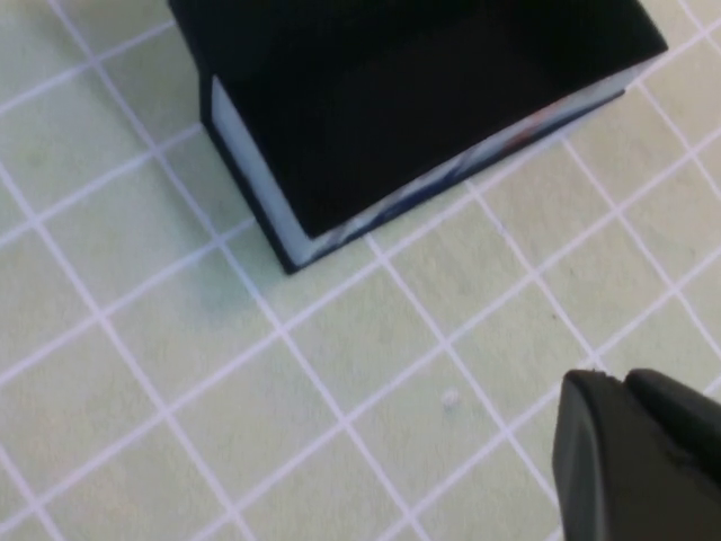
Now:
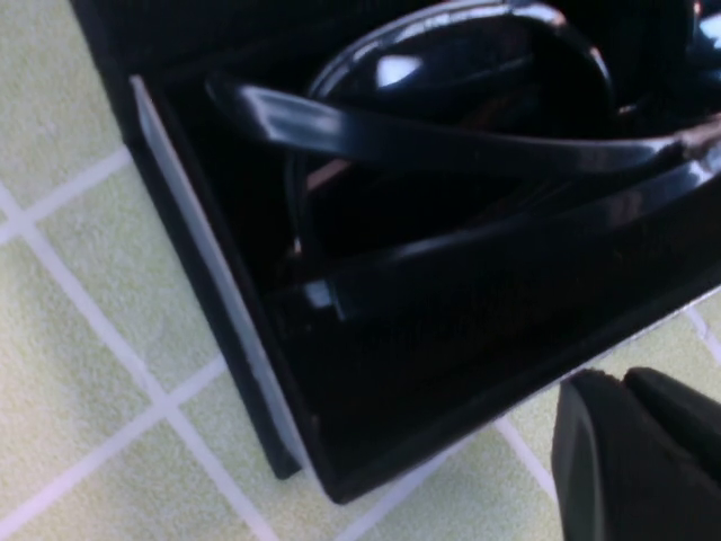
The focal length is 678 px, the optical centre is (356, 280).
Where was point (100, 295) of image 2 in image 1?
[189, 188]
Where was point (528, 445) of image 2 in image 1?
[403, 277]
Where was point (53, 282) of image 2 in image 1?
[168, 180]
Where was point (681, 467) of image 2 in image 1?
on the gripper
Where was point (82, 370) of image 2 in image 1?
[180, 221]
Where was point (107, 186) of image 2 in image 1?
[194, 138]
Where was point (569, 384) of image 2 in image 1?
on the gripper
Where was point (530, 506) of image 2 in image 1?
[403, 307]
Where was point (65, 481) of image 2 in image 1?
[171, 271]
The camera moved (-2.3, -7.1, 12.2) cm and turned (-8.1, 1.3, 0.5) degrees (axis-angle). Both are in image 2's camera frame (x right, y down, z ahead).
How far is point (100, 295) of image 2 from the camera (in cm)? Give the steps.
Match in image 1: (189, 188)
Lens distortion: small
With the camera's turn undone = (189, 188) rotated by (8.1, -1.3, -0.5) degrees = (166, 89)
Parallax in y = 89 − 295 = -206 px
Pixels from centre = 89 − 280 = -191 px
Depth = (focal length × move down − pixels from centre × move ahead) / parallax = (678 × (-7.1) − (-191) × 12.2) / (-206) = (-4813.8 − (-2330.2)) / (-206) = -2483.6 / (-206) = 12.1 cm
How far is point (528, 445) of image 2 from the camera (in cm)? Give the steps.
Match in image 1: (403, 277)
Lens distortion: small
With the camera's turn undone = (403, 277) rotated by (8.1, -1.3, -0.5) degrees = (388, 180)
Parallax in y = 180 − 445 = -265 px
Pixels from centre = 180 − 280 = -100 px
Depth = (focal length × move down − pixels from centre × move ahead) / parallax = (678 × (-7.1) − (-100) × 12.2) / (-265) = (-4813.8 − (-1220)) / (-265) = -3593.8 / (-265) = 13.6 cm
